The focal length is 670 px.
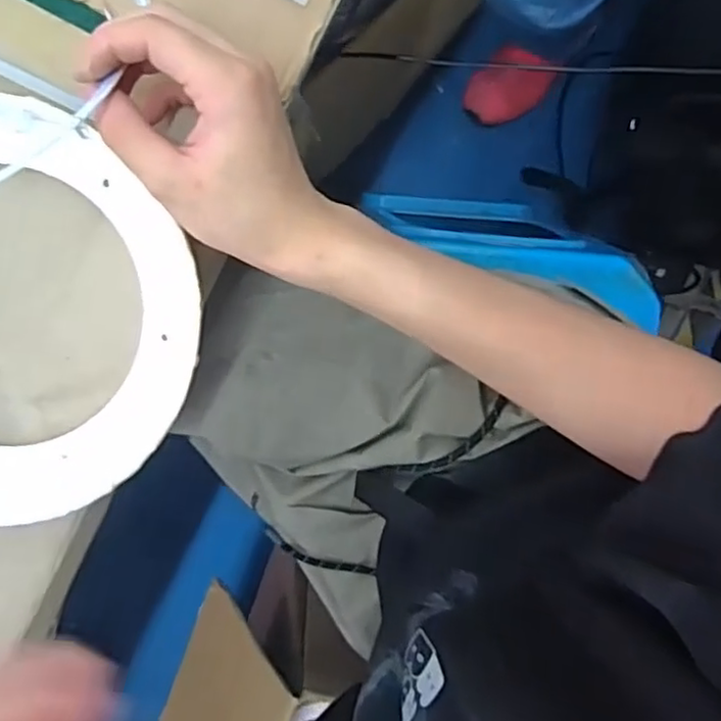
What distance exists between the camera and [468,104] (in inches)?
41.62

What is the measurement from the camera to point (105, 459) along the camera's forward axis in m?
0.36

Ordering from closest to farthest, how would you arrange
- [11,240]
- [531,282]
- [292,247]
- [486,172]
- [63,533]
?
[292,247], [11,240], [63,533], [531,282], [486,172]

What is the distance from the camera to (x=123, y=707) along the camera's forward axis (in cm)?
118.6

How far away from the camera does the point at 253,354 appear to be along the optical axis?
437mm

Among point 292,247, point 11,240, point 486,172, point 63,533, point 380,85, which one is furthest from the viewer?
point 486,172

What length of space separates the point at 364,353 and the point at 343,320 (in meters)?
0.03

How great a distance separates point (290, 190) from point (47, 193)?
0.14 m

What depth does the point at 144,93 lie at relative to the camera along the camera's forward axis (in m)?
0.32

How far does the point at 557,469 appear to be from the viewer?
40.4 cm

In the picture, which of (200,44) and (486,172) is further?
(486,172)

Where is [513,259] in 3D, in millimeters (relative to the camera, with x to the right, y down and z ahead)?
(141, -99, 642)

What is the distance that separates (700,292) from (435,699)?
109.4 cm

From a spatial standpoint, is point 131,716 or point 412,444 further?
point 131,716

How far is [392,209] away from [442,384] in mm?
554

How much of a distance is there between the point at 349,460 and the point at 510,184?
77.3cm

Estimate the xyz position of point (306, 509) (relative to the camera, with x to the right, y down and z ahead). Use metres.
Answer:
(-0.043, 0.108, 0.521)

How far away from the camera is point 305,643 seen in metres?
0.84

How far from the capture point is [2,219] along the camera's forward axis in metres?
0.35

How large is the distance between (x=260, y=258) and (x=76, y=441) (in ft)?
0.52

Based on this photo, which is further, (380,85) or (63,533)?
(380,85)

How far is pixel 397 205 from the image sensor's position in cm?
92.9

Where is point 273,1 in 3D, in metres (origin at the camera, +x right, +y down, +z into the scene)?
(-0.045, -0.185, 0.325)
